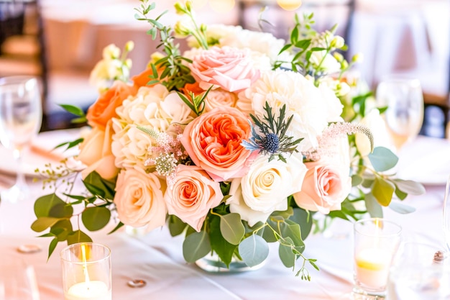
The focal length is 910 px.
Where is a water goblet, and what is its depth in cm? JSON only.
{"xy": [401, 108], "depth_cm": 148.8}
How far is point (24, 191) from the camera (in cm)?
141.8
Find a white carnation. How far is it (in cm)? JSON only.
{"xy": [295, 102], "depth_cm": 108.0}
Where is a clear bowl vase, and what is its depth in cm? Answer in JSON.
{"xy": [221, 267], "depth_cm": 117.4}
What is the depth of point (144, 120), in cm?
110.6
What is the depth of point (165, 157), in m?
1.052
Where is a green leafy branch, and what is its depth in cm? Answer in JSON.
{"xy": [65, 212], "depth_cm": 117.8}
